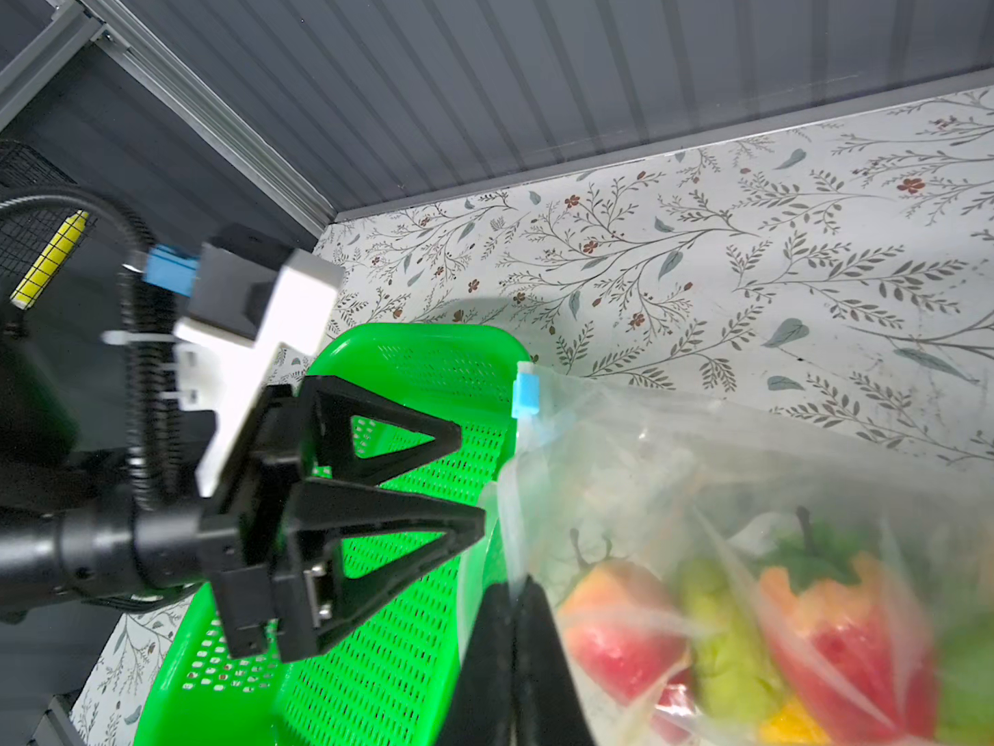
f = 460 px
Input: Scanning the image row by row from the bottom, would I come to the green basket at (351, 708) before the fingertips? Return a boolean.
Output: true
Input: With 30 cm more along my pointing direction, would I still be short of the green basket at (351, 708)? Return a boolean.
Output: false
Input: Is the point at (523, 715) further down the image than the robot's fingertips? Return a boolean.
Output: true
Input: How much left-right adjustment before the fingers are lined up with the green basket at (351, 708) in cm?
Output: left: 13.1 cm
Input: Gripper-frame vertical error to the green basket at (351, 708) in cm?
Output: down: 32.5 cm
